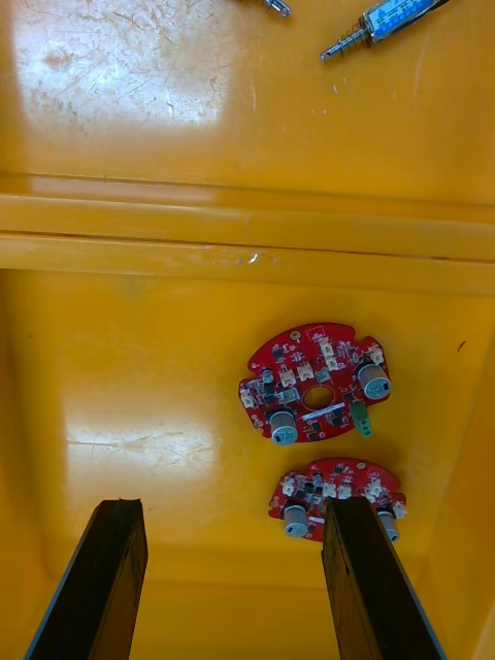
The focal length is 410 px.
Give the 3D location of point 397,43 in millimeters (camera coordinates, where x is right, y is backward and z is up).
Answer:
(78, -196, 135)

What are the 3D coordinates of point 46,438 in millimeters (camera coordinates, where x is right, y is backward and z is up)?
(-131, -277, -82)

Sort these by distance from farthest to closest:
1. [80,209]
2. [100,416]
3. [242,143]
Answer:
1. [100,416]
2. [242,143]
3. [80,209]

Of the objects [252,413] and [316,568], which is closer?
[252,413]

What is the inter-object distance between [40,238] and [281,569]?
30.0cm

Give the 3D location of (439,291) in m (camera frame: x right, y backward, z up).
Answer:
(0.086, -0.172, 0.012)

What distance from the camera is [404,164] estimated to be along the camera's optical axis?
0.705ft

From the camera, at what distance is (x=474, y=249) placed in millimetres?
166

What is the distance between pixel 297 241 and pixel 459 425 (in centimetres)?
19.2

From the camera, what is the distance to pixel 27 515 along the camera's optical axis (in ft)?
0.954

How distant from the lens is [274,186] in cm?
21.9

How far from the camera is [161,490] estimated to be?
0.957ft

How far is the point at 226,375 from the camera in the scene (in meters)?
0.258

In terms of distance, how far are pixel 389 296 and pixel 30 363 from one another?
226 mm

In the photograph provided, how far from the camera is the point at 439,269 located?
0.169m

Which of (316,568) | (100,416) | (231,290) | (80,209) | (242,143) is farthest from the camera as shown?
(316,568)

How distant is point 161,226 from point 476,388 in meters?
0.225

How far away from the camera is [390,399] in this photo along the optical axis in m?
0.264

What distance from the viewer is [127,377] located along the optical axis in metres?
0.260

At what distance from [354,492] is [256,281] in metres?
0.182

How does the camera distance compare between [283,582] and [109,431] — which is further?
[283,582]

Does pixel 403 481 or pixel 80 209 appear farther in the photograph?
pixel 403 481

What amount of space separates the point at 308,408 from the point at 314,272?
0.387 feet
